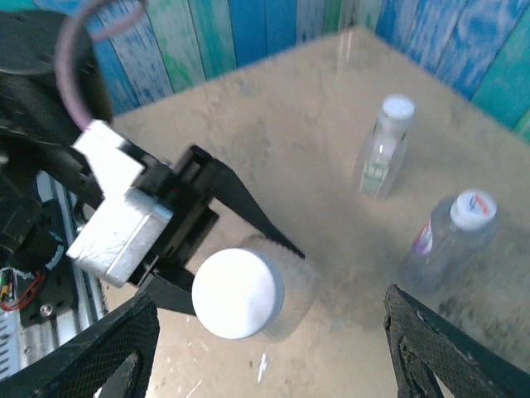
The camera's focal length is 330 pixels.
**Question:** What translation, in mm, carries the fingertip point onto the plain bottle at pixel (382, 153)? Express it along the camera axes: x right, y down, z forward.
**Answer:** 152, -89, 328

